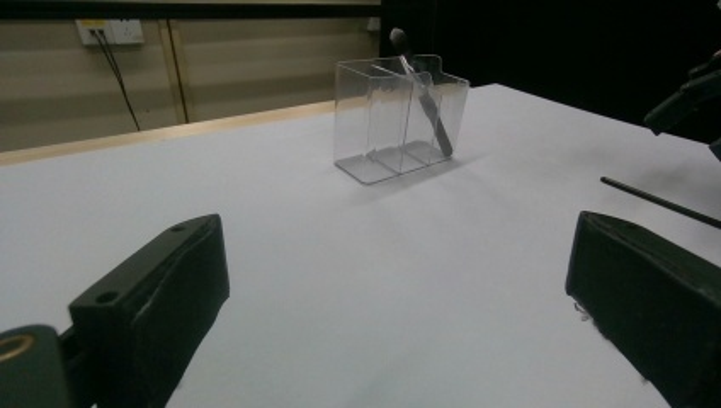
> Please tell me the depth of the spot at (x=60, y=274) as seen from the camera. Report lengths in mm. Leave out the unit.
231
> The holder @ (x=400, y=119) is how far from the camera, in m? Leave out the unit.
0.333
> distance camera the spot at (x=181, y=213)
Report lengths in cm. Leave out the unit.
29.5
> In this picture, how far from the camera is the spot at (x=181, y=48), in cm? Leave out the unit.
131.4
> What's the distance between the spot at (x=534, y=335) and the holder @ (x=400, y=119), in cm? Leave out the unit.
20.5
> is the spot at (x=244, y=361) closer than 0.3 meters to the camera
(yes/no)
yes
